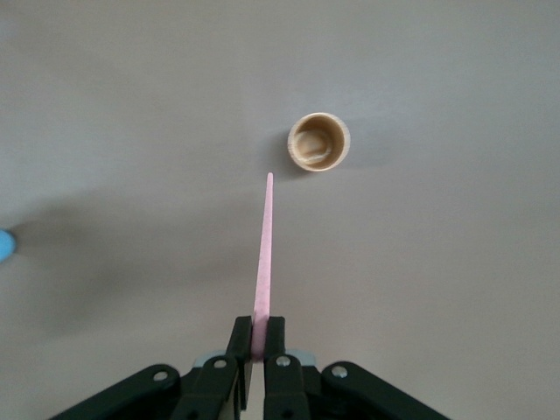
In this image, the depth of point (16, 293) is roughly 64.1cm.
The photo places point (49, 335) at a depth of 65.4cm.
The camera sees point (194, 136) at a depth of 59.0cm.
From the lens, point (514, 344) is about 64.5cm away.
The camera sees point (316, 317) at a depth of 64.1cm.
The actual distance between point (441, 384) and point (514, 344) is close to 16.0cm.
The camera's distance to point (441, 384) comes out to 66.0cm.
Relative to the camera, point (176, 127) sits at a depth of 58.8cm.
